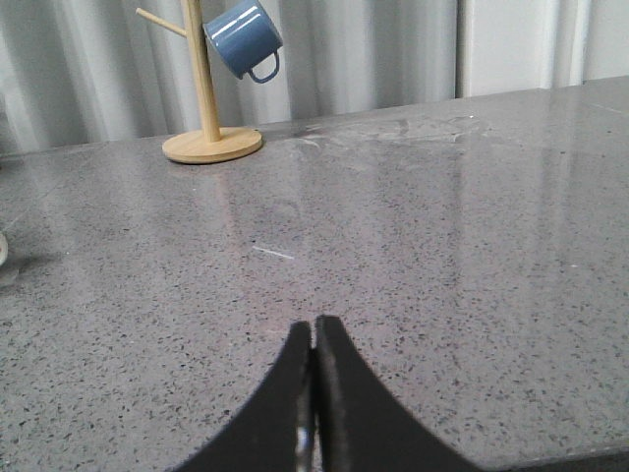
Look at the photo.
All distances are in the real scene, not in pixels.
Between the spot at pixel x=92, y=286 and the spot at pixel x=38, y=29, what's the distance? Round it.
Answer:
It's about 50 cm.
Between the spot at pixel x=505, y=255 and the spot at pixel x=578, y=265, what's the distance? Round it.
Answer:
It's about 4 cm.
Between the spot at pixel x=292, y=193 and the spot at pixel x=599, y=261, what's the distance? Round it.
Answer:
It's about 25 cm.
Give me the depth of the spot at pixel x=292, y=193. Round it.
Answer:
Somewhere near 43 cm.
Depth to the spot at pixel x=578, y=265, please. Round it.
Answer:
That's 28 cm.
